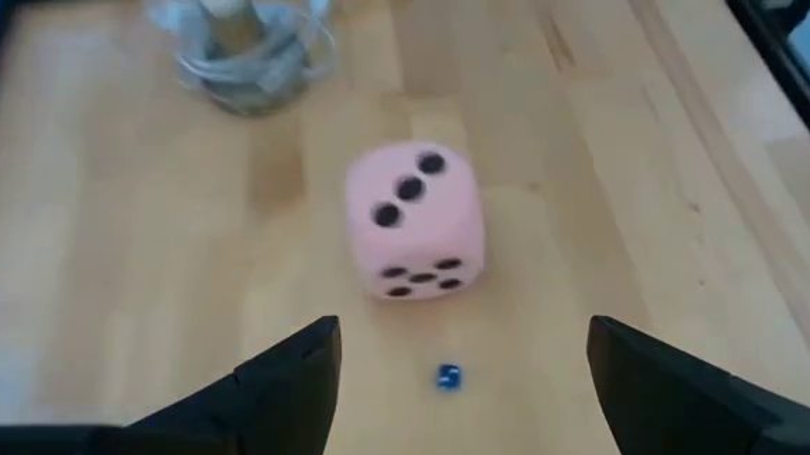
From the lone die at (x=414, y=222), the jaws are off to the right as seen in the photo.
For the lone die at (x=414, y=222) to end up where the tiny blue die at (x=447, y=378) is, the camera-frame move is 0.9 inches right, 4.0 inches down and 1.3 inches forward.
